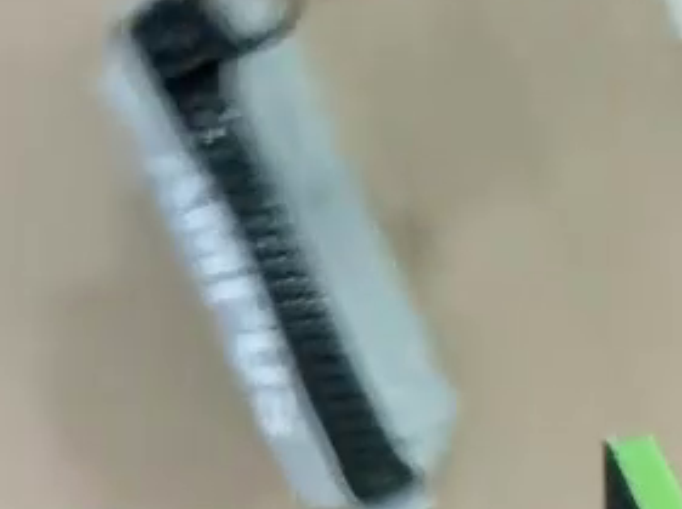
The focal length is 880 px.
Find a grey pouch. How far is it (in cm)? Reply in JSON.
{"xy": [290, 258], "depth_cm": 29.0}
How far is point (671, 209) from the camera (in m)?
0.399
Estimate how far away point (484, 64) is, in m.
0.383
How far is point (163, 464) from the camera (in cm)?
39.0
